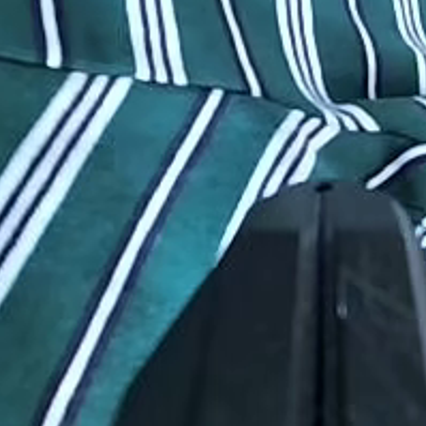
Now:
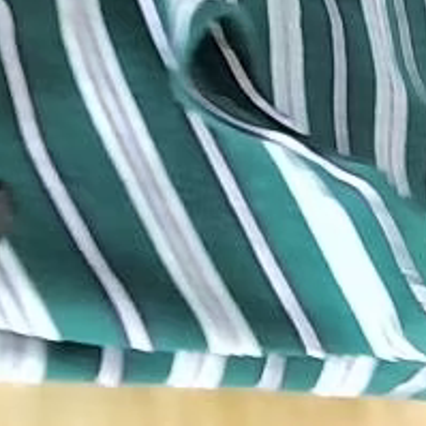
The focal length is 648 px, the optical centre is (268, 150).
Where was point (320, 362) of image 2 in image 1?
moved
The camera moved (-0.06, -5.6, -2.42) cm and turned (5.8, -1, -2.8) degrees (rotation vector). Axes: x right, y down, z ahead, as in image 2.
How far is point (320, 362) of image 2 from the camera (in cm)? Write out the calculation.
Same point in image 1: it moved, so can't triangulate
Depth by eye ≈ 16.8 cm
